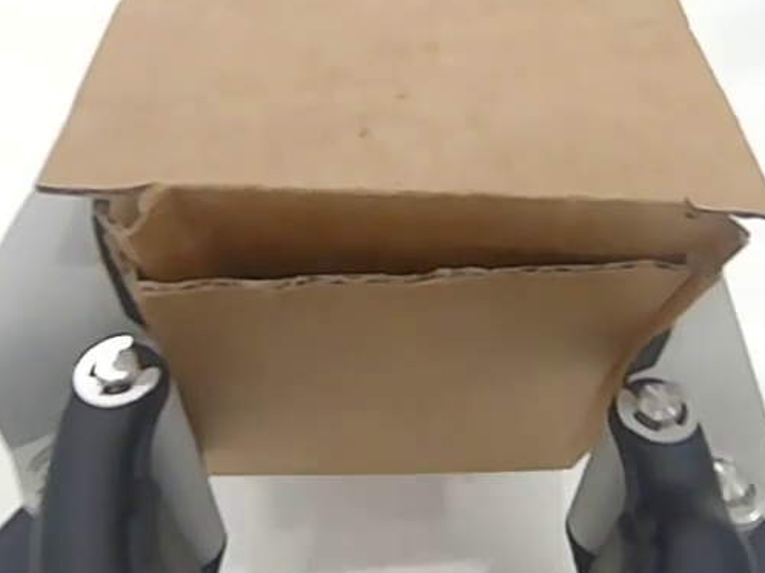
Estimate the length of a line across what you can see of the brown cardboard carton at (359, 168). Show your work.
Actual size ≈ 8.3 cm
Opposite edges: (45, 168), (758, 168)
Size in the image = 758 - 45 = 713 px
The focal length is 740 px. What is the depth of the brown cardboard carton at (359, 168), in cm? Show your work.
Depth = focal length × actual size / size in the image = 740 × 8.3 / 713 = 8.6 cm
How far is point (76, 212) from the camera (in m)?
0.100
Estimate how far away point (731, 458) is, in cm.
9.1
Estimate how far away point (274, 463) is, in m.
0.129
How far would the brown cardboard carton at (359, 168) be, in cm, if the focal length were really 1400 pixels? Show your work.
Depth = focal length × actual size / size in the image = 1400 × 8.3 / 713 = 16.3 cm
